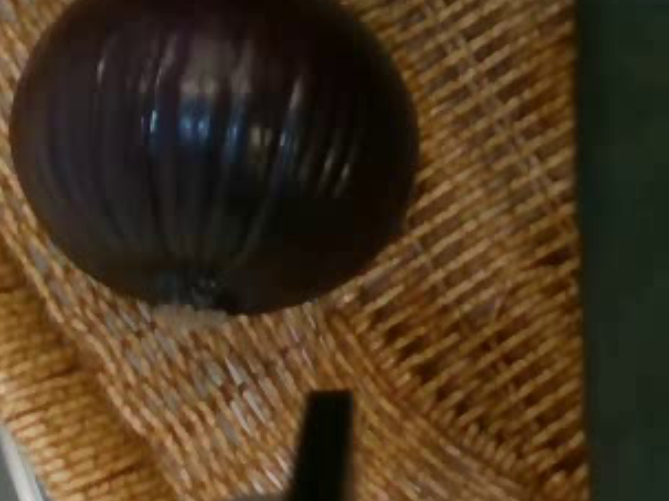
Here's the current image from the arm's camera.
What's the distance to the spot at pixel (96,58) from the camera position, in cm? Return JSON.
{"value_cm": 23.1}

How far is the spot at pixel (358,310) to the spot at pixel (96,58), in cm? Return JSON.
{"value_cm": 9.3}

Give the depth of the spot at pixel (358,310) relative to the camera. I need it in cm. Return JSON.
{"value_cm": 29.7}

